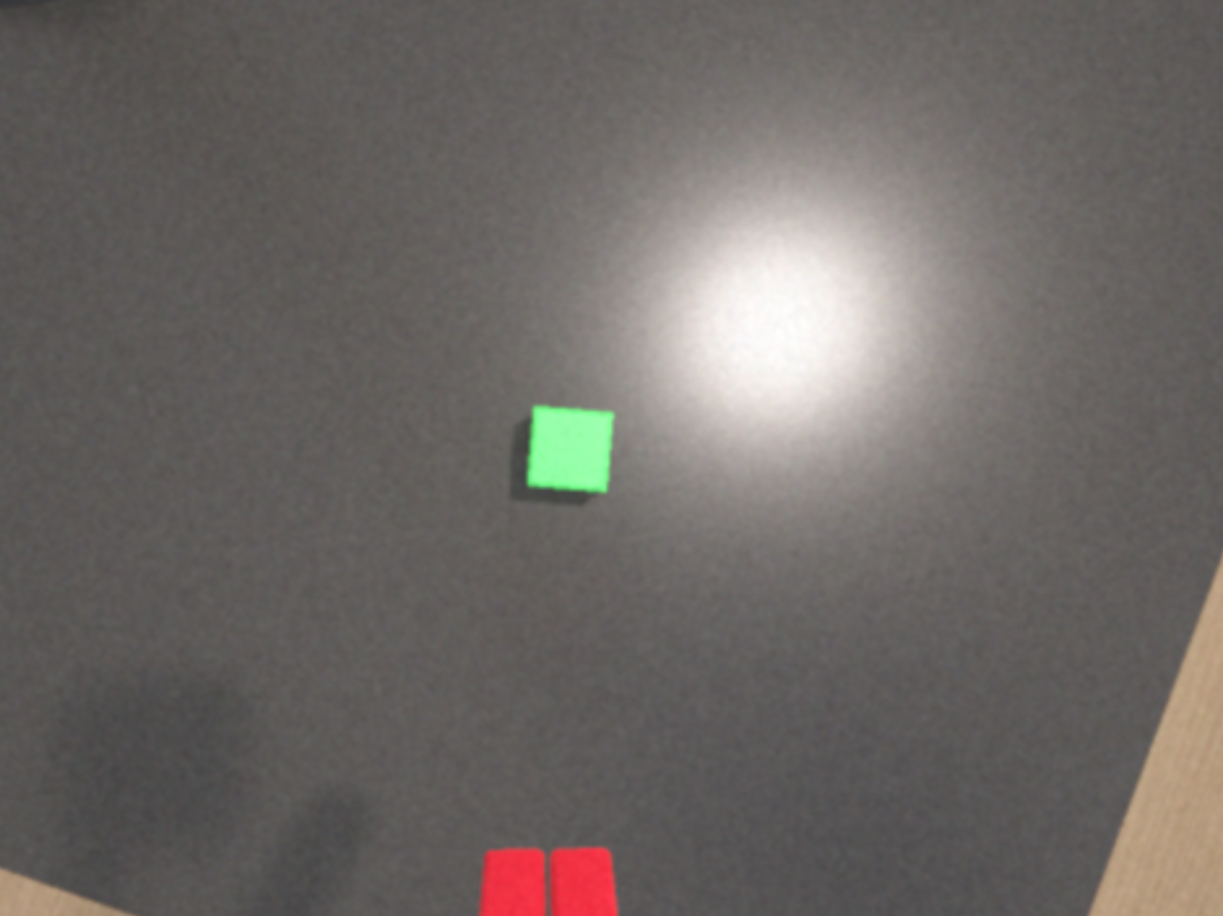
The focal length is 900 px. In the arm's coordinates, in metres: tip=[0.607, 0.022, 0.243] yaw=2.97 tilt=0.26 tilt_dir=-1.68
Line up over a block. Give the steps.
Block: pixel (571, 448)
Where the gripper would land: (553, 633)
Offset right in the picture ≈ 0.006 m
Offset up in the picture ≈ 0.059 m
Picture right, in the arm's axes = (cos(yaw), sin(yaw)) = (cos(2.97), sin(2.97)) = (-0.985, 0.171)
Picture up, in the arm's axes = (-sin(yaw), cos(yaw)) = (-0.171, -0.985)
Move = offset right × picture right + offset up × picture up = 0.006 × (-0.985, 0.171) + 0.059 × (-0.171, -0.985) = (-0.016, -0.057) m
Goal = tip + move = (0.607, 0.022) + (-0.016, -0.057) = (0.591, -0.035) m
Distance to move = √((-0.016)² + (-0.057)²) = 0.059 m
Lined up already (within 0.02 m)? 0.059 ≥ 0.02, so no
